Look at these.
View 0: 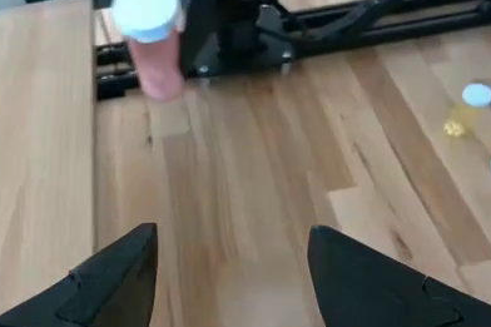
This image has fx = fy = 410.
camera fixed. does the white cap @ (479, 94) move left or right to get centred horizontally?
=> left
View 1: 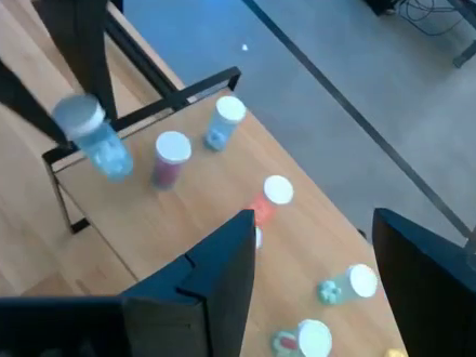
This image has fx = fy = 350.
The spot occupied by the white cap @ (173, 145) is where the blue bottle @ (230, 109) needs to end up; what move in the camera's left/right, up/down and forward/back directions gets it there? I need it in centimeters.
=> 3.9 centimetres to the left, 3.5 centimetres down and 4.3 centimetres back
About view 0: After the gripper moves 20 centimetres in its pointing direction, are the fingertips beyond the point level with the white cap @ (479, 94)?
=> no
